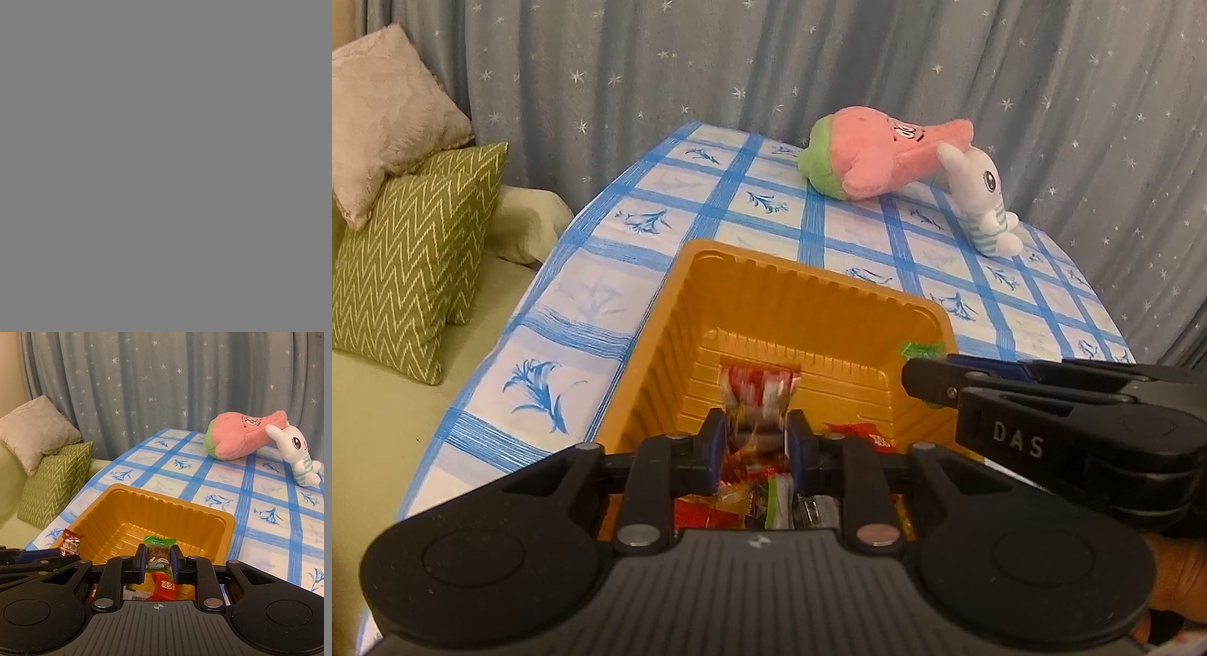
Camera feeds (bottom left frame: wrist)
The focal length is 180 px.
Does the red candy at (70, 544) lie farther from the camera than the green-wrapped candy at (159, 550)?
yes
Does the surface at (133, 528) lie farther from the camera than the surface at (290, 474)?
no
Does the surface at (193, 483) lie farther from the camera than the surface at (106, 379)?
no
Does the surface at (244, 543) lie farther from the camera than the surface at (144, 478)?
no
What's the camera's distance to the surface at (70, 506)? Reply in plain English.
Maybe 37.7 cm.
